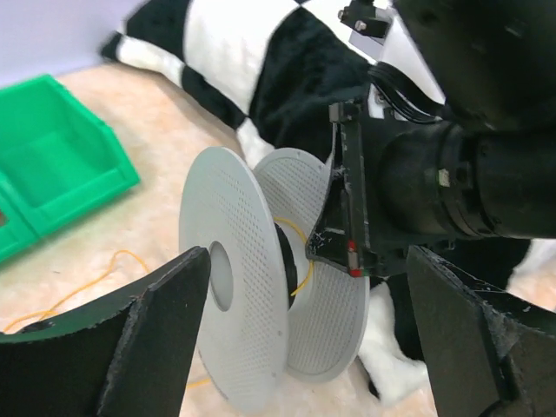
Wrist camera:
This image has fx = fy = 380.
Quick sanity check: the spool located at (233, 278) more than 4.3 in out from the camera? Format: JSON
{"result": true}
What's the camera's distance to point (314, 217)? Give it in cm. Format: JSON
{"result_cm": 27.9}
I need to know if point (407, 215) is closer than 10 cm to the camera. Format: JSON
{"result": false}
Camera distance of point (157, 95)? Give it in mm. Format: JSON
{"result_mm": 606}
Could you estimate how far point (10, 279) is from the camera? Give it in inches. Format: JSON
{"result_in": 16.0}
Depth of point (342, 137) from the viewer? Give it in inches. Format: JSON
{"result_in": 7.8}
